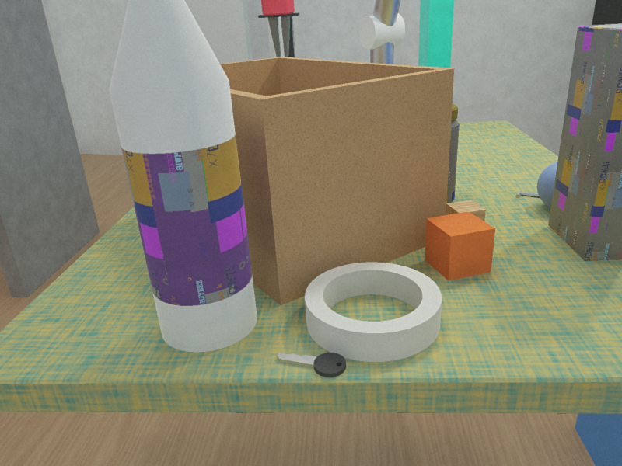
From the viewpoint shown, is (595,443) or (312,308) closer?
(312,308)

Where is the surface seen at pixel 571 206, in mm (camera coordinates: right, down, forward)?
(251, -25, 480)

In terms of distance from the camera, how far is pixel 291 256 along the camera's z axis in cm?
40.9

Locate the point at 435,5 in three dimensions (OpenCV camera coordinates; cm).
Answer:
(40.3, -74.0, 162.0)

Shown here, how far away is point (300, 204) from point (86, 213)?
255.3cm

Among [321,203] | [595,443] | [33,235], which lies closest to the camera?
[321,203]

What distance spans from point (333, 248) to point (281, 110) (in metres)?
0.132

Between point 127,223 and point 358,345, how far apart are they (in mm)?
383

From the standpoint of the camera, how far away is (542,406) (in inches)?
12.94

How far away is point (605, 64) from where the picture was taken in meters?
0.410

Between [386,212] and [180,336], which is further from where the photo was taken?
[386,212]

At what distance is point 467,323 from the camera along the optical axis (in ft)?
1.248

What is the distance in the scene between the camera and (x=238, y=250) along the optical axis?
356mm

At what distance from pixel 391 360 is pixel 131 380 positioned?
18.0cm

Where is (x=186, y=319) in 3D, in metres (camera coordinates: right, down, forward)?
(-0.089, 0.062, 0.356)

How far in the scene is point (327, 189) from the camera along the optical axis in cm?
40.9

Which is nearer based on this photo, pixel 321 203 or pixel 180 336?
pixel 180 336

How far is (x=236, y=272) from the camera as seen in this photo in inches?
14.11

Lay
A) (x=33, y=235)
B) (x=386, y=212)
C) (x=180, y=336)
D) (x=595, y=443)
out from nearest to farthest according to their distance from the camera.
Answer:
(x=180, y=336)
(x=386, y=212)
(x=595, y=443)
(x=33, y=235)

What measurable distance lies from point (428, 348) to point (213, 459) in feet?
3.739

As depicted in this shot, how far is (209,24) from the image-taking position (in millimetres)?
2003

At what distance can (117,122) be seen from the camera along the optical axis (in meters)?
0.314

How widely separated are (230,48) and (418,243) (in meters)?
1.773
